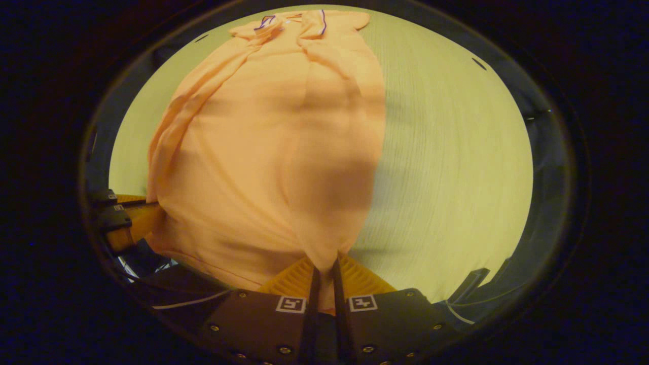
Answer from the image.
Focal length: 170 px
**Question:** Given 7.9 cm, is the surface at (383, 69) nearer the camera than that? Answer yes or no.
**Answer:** No.

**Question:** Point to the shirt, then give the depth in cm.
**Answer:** (268, 152), 12.5 cm

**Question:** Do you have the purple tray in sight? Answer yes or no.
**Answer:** No.

